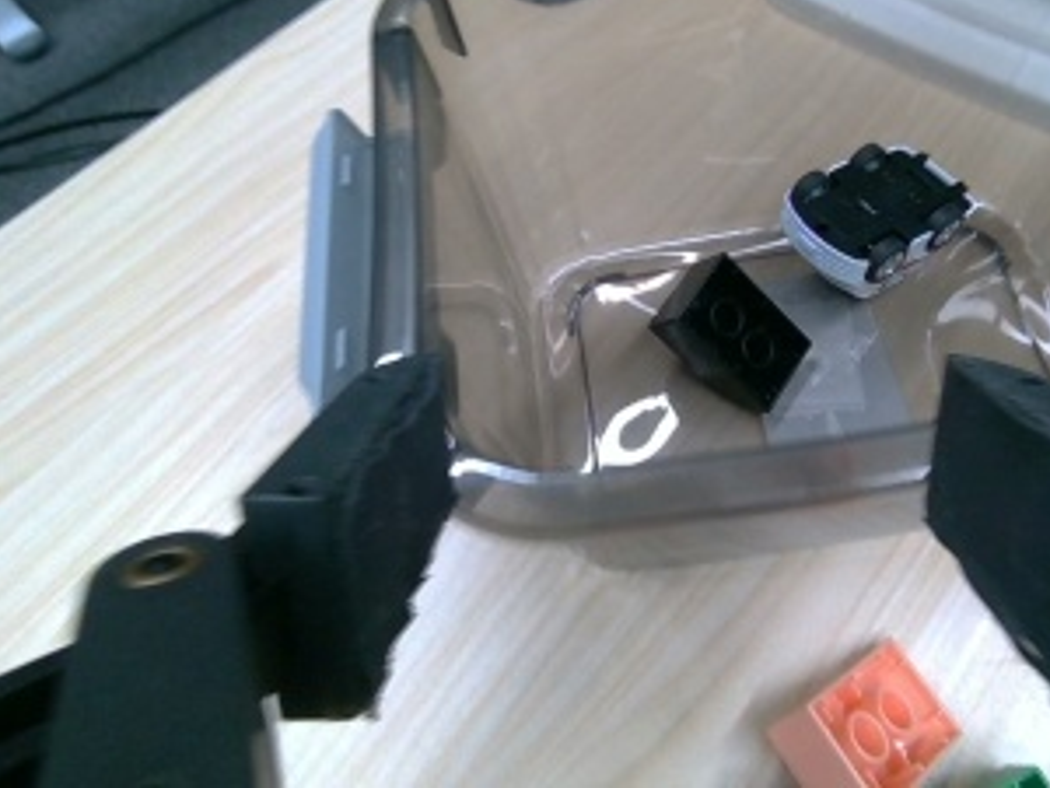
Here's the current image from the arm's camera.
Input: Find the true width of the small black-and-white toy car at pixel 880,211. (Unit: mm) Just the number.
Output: 43
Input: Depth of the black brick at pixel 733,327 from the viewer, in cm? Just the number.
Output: 25.8
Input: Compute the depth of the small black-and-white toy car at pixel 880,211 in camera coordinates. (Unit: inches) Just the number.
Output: 10.2
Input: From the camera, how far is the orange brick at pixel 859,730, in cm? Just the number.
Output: 20.0
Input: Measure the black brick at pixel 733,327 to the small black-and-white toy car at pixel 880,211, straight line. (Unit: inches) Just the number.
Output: 2.5
